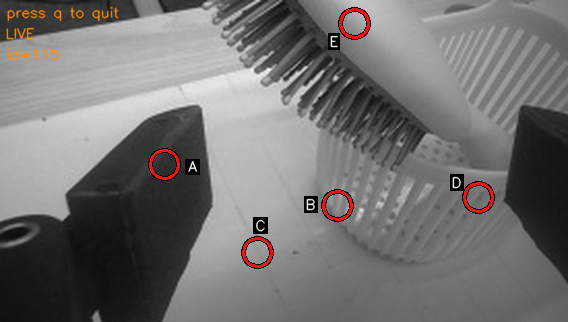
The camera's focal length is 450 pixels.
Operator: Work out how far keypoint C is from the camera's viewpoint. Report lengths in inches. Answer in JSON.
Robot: {"value_in": 9.3}
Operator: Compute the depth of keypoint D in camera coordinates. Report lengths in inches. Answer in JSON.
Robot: {"value_in": 6.8}
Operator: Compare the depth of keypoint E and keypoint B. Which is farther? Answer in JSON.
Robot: {"value": "keypoint B"}
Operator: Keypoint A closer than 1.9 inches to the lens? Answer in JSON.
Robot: {"value": false}
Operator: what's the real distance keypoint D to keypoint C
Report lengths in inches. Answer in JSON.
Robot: {"value_in": 4.6}
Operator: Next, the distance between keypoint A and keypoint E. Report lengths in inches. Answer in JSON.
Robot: {"value_in": 2.1}
